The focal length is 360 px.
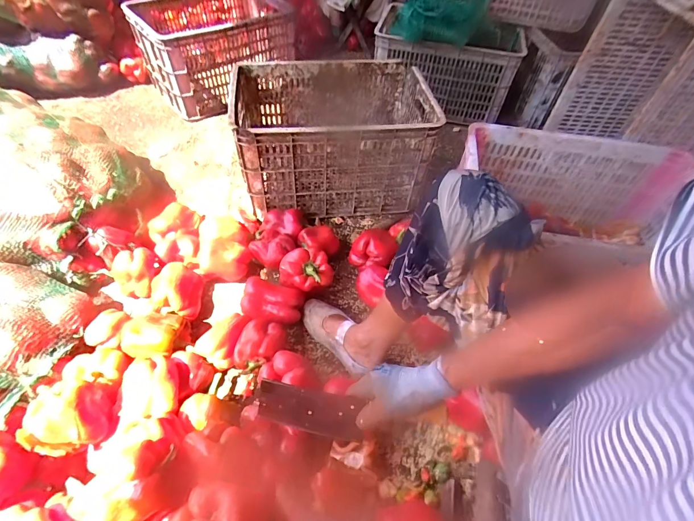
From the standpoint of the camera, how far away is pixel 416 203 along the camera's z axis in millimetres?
1081

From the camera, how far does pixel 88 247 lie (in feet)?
2.671

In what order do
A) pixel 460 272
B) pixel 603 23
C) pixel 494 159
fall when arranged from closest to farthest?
1. pixel 460 272
2. pixel 494 159
3. pixel 603 23

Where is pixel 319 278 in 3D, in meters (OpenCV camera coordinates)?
(-0.061, 0.041, 0.792)

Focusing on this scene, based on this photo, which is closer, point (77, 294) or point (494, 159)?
point (77, 294)

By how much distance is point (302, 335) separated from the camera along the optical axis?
2.660 feet

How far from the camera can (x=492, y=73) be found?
4.109 ft

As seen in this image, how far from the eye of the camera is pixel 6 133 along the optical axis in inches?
35.37

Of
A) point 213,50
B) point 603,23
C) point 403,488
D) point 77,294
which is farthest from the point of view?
point 213,50

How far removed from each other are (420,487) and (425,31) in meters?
1.255

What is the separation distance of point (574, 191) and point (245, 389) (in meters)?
0.952

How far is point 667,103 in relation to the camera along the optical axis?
0.852m

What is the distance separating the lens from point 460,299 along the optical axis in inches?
18.87

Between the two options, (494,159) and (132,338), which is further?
(494,159)

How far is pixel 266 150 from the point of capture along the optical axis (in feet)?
2.809

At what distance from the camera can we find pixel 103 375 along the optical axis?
639 mm

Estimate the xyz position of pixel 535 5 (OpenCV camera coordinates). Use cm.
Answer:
(66.7, -90.3, 126.4)

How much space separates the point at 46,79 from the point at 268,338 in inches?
55.63

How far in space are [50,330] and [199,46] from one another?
3.386 feet

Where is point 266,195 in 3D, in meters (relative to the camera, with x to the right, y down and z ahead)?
(-0.218, -0.176, 0.967)

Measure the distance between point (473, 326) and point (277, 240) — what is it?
1.804ft

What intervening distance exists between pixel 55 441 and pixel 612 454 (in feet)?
2.200

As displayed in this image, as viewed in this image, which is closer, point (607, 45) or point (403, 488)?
point (403, 488)
